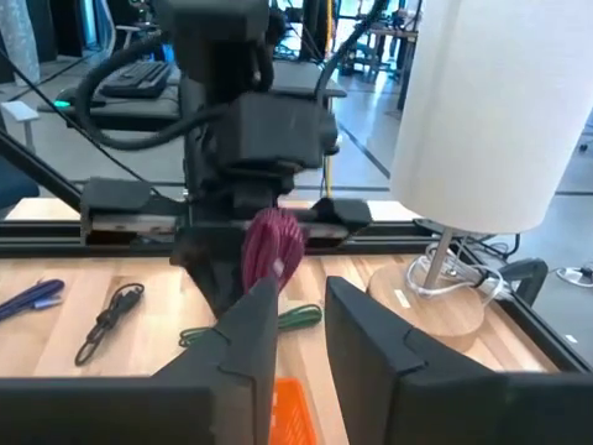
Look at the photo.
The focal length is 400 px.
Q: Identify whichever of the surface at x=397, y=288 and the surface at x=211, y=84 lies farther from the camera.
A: The surface at x=397, y=288.
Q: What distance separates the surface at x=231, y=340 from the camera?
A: Roughly 6.8 cm.
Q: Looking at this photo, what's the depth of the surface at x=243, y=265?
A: Roughly 20.7 cm.
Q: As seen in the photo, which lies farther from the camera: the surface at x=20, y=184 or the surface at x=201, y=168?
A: The surface at x=20, y=184.
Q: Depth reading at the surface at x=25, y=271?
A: Roughly 50.8 cm.
